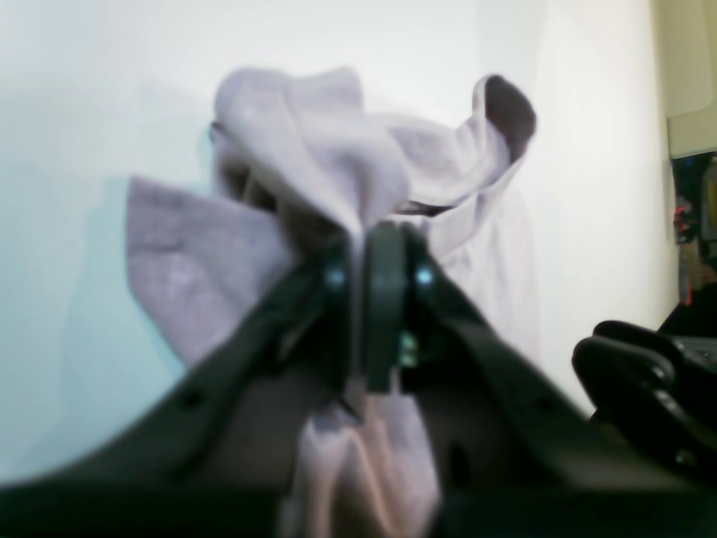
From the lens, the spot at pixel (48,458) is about 0.104 m away.
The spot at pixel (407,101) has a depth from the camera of 0.218 m.
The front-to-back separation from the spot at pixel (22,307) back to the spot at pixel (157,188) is 0.020 m.
